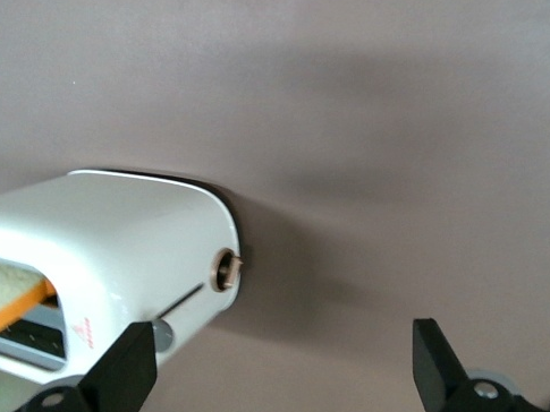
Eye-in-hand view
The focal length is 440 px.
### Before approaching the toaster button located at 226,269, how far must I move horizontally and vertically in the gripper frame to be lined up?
left: 7.2 centimetres, then down: 7.0 centimetres

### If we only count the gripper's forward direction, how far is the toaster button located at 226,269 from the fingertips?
23.2 centimetres

